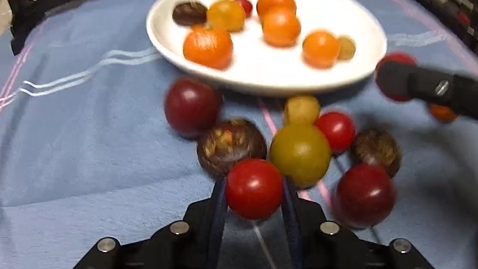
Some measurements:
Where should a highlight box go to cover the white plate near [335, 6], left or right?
right
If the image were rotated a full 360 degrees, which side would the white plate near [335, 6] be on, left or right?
right
